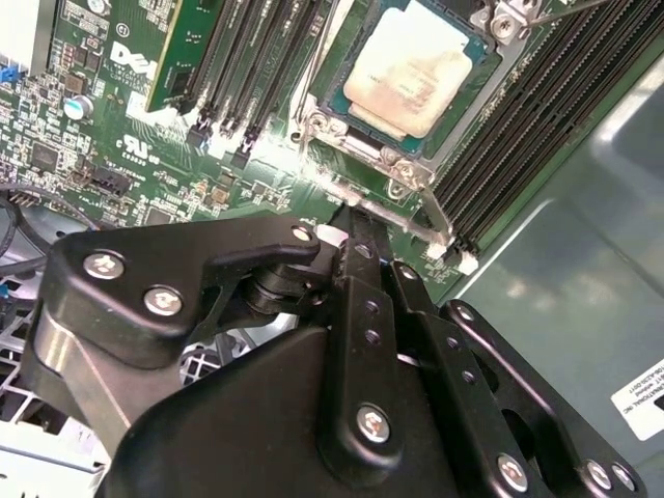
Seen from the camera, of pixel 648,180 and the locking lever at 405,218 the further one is the locking lever at 405,218.
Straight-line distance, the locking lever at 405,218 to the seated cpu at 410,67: 7.5 centimeters.
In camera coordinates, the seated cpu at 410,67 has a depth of 16.7 centimeters.
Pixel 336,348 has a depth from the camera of 7.8 centimeters.
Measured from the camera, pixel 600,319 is 15.1 centimeters away.
